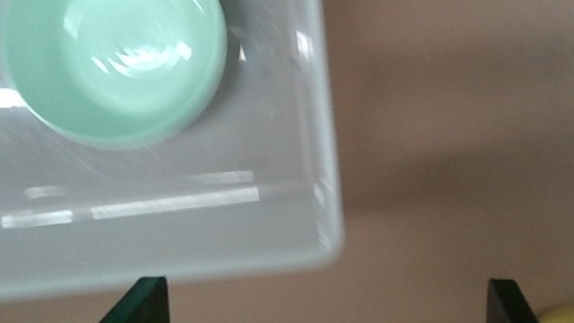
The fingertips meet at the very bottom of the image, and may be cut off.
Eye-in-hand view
Input: how much do we shift the wrist sideways to center the fingers on the mint-green bowl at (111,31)
I need it in centimetres.
Output: It comes to 14.5 centimeters to the left.
Input: Robot, how far forward along the approach axis is the mint-green bowl from your fingertips (centimetres)?
Output: Approximately 17.7 centimeters.
